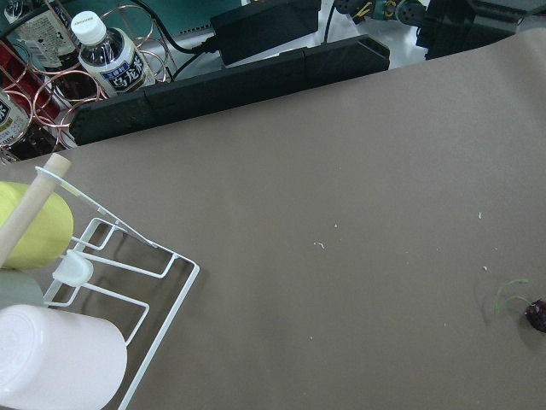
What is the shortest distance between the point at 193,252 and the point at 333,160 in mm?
183

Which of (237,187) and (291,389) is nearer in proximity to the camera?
(291,389)

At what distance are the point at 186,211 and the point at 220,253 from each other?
6.3 centimetres

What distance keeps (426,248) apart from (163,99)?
0.326 m

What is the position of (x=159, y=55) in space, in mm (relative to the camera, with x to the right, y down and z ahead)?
(-171, -227, 596)

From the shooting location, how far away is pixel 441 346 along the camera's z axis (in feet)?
1.186

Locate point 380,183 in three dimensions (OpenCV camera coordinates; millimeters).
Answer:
(115, -26, 427)

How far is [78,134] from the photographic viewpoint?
0.470 meters

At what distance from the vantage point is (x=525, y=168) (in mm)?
419

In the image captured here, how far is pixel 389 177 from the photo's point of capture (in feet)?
1.406

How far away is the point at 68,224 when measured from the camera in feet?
1.144

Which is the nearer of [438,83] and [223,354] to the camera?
[223,354]

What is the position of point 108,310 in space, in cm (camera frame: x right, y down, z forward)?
(-16.6, 10.4, 40.0)

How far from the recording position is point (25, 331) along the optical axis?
0.783 feet

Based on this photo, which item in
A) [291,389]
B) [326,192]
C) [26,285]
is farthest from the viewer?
[326,192]

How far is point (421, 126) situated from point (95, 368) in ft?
1.293

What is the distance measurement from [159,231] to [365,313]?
228 mm

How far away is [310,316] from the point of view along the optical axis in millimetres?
381

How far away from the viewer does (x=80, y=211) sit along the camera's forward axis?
44.4 centimetres

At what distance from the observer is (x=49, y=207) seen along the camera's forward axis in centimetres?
32.0

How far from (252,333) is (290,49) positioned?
454 millimetres

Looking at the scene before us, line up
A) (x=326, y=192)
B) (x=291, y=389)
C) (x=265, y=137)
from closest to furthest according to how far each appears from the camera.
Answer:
(x=291, y=389)
(x=326, y=192)
(x=265, y=137)

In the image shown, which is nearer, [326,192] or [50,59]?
[326,192]
